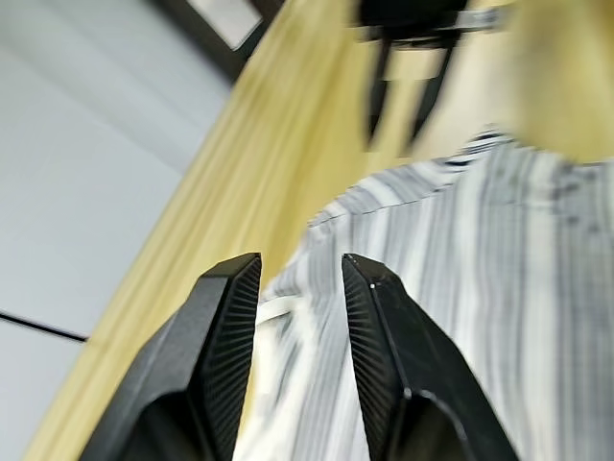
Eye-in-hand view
farther from lens, the spot at [283, 126] or the spot at [246, 285] - the spot at [283, 126]
the spot at [335, 216] distance to camera - 28.0 centimetres
the spot at [246, 285] to the spot at [283, 126] dist - 52.3 centimetres
the spot at [366, 292] vs the spot at [501, 143] closest - the spot at [366, 292]
